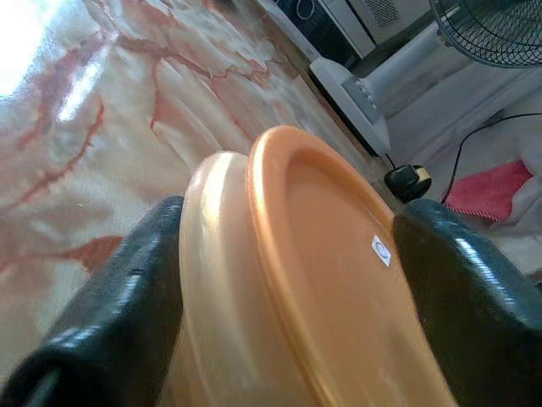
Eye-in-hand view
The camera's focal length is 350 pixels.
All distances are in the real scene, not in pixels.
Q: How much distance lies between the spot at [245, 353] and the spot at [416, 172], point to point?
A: Close to 62.2 cm.
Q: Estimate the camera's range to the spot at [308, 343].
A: About 6.3 cm from the camera.
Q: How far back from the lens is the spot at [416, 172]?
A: The camera is 62.2 cm from the spot at [416, 172].
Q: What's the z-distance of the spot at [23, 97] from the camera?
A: Approximately 12.9 cm.
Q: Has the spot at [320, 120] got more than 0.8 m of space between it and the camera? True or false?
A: false
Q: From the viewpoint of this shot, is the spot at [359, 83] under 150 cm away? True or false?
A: true
